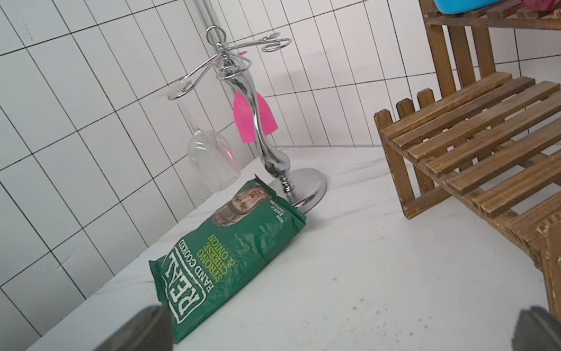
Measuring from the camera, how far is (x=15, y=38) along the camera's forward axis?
72.4 centimetres

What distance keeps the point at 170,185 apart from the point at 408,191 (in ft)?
2.056

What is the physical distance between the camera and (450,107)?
0.461m

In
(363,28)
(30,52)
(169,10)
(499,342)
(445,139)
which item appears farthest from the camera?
(169,10)

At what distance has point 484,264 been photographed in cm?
41.8

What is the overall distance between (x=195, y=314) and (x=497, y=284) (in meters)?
0.417

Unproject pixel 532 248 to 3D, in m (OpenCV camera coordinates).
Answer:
(0.181, 0.050, 0.236)

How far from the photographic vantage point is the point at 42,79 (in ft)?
2.495

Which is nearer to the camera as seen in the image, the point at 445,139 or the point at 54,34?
the point at 445,139

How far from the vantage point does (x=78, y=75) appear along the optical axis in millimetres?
799

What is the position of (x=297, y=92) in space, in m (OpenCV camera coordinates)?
(0.048, -0.206, 0.929)

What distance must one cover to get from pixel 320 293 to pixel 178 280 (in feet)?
0.803

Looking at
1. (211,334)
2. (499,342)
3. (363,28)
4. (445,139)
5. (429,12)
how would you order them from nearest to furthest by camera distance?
(499,342) → (445,139) → (429,12) → (211,334) → (363,28)

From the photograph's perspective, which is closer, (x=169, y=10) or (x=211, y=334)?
(x=211, y=334)

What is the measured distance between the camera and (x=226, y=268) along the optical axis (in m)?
0.600

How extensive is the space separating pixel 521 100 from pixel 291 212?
393 millimetres

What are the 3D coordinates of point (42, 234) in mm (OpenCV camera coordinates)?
(-439, 96, 788)

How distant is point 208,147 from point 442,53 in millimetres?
403

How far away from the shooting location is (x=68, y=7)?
2.545ft

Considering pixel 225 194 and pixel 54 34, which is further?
pixel 225 194

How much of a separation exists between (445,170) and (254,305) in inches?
13.26

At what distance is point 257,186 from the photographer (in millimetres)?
715

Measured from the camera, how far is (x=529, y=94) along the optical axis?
390 millimetres
